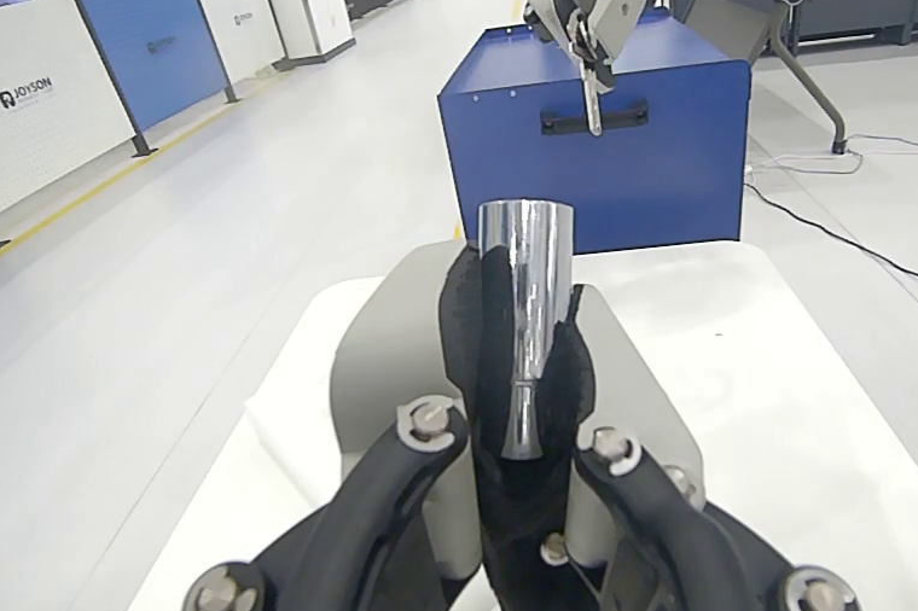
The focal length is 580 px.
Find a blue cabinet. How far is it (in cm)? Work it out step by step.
Position in the image: (634, 185)
Edge pixels: (447, 148), (747, 119)
Span in the image = √((747 − 447)² + (148 − 119)²) = 301 px
Real span ≈ 40.3 cm
Distance = focal length × real span / span in the image = 580 × 40.3 / 301 = 77.7 cm
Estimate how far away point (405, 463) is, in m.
0.09
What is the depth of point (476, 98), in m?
0.75
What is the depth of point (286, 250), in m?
2.38
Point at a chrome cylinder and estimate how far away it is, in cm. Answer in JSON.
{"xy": [523, 280], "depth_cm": 11.5}
